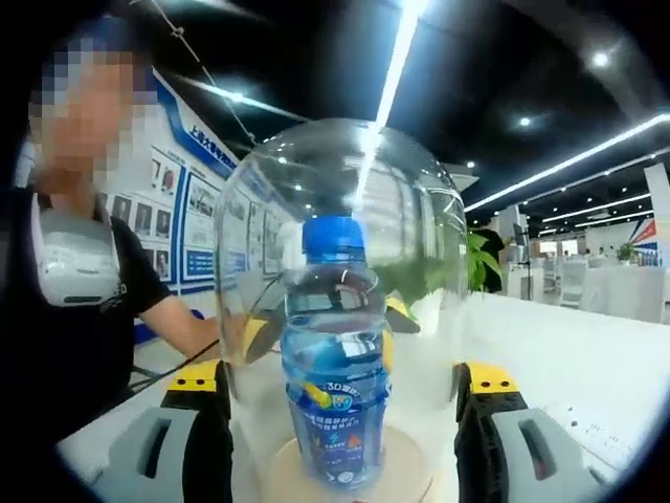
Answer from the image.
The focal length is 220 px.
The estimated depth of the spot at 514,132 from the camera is 6.6 ft.
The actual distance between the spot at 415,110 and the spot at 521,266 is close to 9.6 ft.
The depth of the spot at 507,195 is 11.9 ft.
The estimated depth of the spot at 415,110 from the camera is 7.2 ft.
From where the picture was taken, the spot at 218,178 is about 7.6 ft away.
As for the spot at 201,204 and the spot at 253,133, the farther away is the spot at 253,133.
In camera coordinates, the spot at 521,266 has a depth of 9.2 ft.
